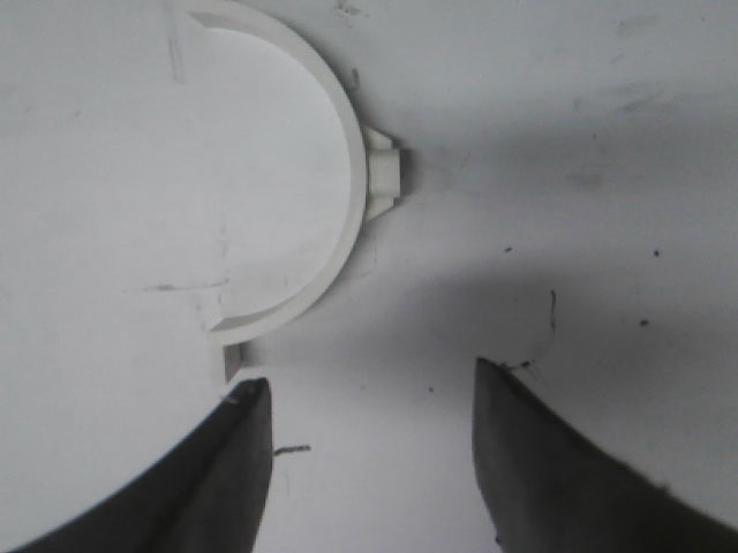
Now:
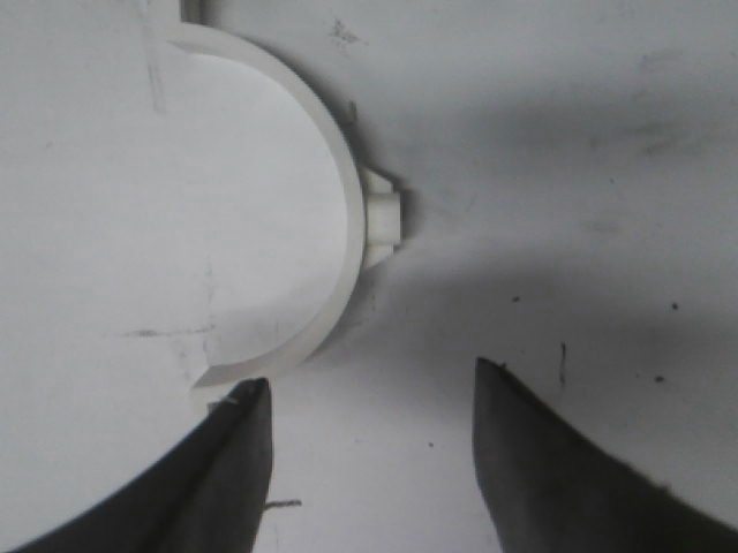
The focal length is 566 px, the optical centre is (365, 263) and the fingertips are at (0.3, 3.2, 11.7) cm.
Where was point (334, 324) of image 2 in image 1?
[335, 278]
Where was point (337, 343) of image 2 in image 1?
[342, 295]
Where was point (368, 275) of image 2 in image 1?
[369, 228]
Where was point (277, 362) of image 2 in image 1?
[284, 315]
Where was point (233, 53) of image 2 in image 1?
[250, 25]
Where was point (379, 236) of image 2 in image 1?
[380, 189]
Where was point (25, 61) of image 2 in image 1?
[55, 36]
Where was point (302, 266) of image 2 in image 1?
[308, 223]
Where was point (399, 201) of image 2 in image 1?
[398, 158]
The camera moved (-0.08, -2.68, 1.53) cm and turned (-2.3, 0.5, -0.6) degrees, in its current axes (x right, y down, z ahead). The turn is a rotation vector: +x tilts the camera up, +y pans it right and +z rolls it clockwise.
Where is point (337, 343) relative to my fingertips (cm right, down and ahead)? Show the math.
Same point in image 1: (342, 295)
Lens distortion: small
With the camera's turn undone = (342, 295) rotated by (2.3, -0.5, 0.6) degrees = (337, 272)
Parallax in y = 272 − 343 = -71 px
Pixels from centre = 272 − 263 = 9 px
Depth = (focal length × move down − pixels from centre × move ahead) / parallax = (566 × (-2.68) − 9 × 1.53) / (-71) = (-1516.88 − 13.77) / (-71) = -1530.65 / (-71) = 21.6 cm
Right of the camera = (x − centre x) × depth / focal length = (337 − 365) × 21.6 / 566 = -1.1 cm
Down from the camera = (y − centre y) × depth / focal length = (343 − 263) × 21.6 / 566 = 3.1 cm
Offset = (right, down, depth) − fingertips = (-1.1, 3.1, 21.6) − (0.3, 3.2, 11.7) = (-1.4, -0.1, 9.9) cm
Between the fingers? no
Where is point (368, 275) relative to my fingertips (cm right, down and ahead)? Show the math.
Same point in image 1: (369, 228)
Lens distortion: small
With the camera's turn undone = (369, 228) rotated by (2.3, -0.5, 0.6) degrees = (365, 205)
Parallax in y = 205 − 275 = -70 px
Pixels from centre = 205 − 263 = -58 px
Depth = (focal length × move down − pixels from centre × move ahead) / parallax = (566 × (-2.68) − (-58) × 1.53) / (-70) = (-1516.88 − (-88.74)) / (-70) = -1428.14 / (-70) = 20.4 cm
Right of the camera = (x − centre x) × depth / focal length = (368 − 365) × 20.4 / 566 = 0.1 cm
Down from the camera = (y − centre y) × depth / focal length = (275 − 263) × 20.4 / 566 = 0.4 cm
Offset = (right, down, depth) − fingertips = (0.1, 0.4, 20.4) − (0.3, 3.2, 11.7) = (-0.2, -2.8, 8.7) cm
Between the fingers? no
